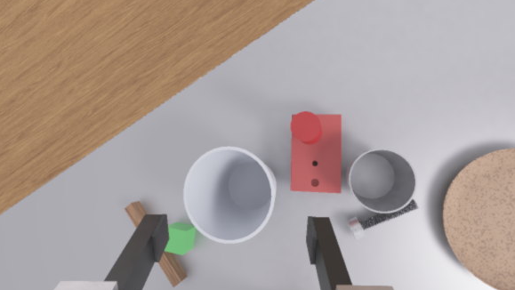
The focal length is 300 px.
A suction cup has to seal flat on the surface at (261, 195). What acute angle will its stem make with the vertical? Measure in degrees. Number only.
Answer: 0
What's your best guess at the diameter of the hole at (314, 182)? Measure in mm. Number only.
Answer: 9
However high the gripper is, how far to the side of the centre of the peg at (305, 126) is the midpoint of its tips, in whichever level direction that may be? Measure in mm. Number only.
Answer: 63
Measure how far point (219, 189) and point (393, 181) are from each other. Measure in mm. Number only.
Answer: 199
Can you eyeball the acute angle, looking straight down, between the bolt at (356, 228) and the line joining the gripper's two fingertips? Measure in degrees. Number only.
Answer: 26
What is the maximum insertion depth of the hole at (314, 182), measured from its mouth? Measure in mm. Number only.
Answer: 6
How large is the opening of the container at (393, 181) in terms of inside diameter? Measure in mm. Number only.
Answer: 55
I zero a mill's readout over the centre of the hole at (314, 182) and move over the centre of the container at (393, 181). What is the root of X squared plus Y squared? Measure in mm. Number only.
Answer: 62
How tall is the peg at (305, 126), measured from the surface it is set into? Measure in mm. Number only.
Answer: 64
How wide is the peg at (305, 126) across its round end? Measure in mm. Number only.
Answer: 26
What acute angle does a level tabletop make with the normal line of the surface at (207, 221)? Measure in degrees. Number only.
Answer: 9
